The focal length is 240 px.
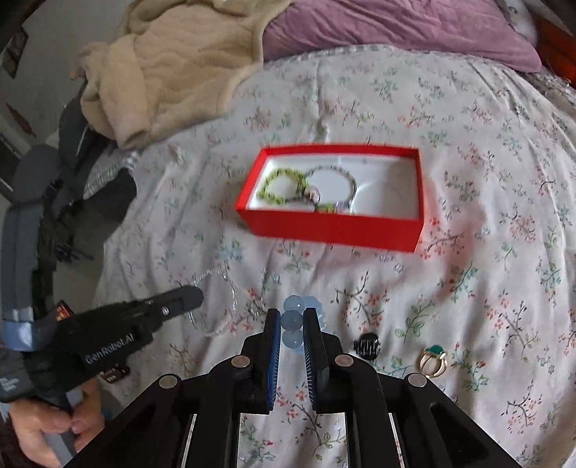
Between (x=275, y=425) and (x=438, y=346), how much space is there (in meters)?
0.16

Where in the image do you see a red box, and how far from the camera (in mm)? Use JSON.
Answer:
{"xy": [330, 226], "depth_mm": 215}

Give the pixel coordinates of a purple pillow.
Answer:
(388, 22)

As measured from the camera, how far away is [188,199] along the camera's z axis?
15.03 inches

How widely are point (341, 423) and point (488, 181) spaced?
309 millimetres

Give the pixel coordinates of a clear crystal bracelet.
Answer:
[214,303]

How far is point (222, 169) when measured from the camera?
14.34 inches

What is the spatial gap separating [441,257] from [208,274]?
0.853 feet

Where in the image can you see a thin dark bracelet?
(332,182)

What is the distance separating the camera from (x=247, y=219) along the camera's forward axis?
249 mm

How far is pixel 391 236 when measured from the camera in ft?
0.65

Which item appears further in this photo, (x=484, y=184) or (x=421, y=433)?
(x=484, y=184)

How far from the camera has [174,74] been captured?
49.7 cm

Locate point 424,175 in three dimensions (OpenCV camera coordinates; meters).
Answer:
(0.163, -0.073, 0.247)

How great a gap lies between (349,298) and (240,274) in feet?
0.39

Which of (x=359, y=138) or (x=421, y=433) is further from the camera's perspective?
(x=359, y=138)

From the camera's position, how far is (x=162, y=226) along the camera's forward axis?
383 mm

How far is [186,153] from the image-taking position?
47.0cm

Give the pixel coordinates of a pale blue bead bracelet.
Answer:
(292, 322)

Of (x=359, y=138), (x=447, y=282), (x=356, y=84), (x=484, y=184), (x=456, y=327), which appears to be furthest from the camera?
(x=356, y=84)

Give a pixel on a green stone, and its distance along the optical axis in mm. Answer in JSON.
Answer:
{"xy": [432, 360], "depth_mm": 157}

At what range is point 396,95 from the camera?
0.30m

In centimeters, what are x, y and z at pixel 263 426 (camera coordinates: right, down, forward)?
(-2.4, 17.8, 16.7)
